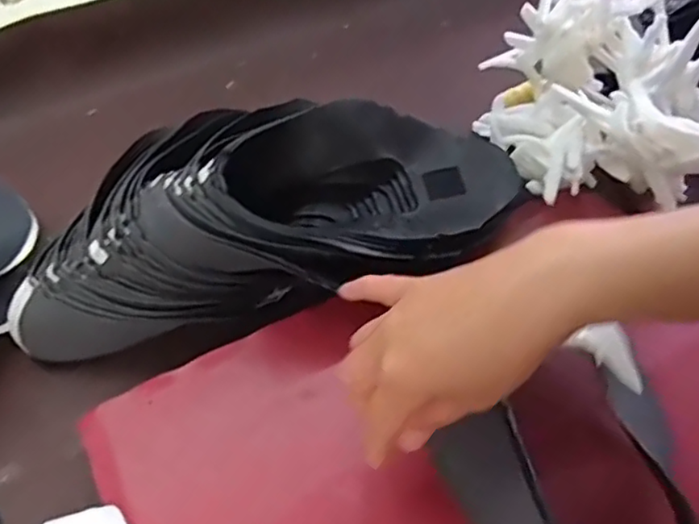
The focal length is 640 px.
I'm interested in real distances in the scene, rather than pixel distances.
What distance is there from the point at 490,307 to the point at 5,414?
1.202 ft

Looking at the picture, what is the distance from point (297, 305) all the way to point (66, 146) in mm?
352

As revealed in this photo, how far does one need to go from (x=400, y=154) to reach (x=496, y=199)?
0.284 feet

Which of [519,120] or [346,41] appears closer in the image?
[519,120]

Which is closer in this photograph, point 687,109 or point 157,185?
point 157,185

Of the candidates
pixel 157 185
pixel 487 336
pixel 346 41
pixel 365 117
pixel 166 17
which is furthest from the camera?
pixel 346 41

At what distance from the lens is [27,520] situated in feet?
1.293

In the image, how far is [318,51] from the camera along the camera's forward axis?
2.485ft

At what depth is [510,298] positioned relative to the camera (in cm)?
26.6

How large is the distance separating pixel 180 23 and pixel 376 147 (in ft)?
0.985

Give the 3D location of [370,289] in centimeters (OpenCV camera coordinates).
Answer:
(1.2, 1.6, 35.5)

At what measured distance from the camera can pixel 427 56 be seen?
80.4 cm

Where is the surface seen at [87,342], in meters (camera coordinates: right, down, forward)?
(-0.181, 0.057, 0.458)

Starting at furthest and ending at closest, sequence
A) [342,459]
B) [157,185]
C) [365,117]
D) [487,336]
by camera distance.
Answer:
[365,117] > [157,185] > [342,459] > [487,336]

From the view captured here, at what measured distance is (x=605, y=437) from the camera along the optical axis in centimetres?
34.7

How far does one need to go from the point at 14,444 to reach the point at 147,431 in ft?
0.337

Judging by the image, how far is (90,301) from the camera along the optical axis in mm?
443

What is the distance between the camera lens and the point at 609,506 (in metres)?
0.341

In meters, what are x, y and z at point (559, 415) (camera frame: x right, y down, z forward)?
(0.122, 0.089, 0.352)

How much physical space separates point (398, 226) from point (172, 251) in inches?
6.18

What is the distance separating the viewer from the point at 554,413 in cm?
35.2

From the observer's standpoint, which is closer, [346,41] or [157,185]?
[157,185]

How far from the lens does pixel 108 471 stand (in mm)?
397
